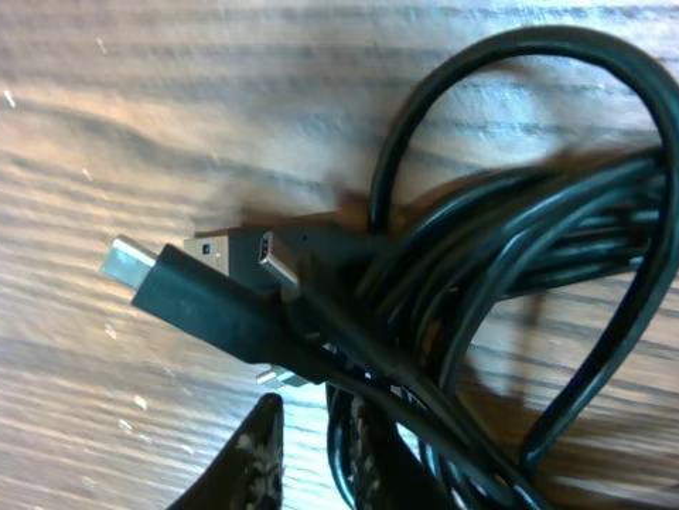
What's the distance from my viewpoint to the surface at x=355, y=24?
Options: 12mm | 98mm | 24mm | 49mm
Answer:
98mm
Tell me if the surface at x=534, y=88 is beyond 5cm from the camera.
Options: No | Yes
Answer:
Yes
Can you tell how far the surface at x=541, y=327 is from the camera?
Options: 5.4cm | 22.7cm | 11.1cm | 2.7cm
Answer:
11.1cm
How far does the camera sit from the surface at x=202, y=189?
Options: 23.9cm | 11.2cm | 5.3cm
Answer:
11.2cm
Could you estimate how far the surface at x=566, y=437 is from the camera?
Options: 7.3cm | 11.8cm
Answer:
11.8cm
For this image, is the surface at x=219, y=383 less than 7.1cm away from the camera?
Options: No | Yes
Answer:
No
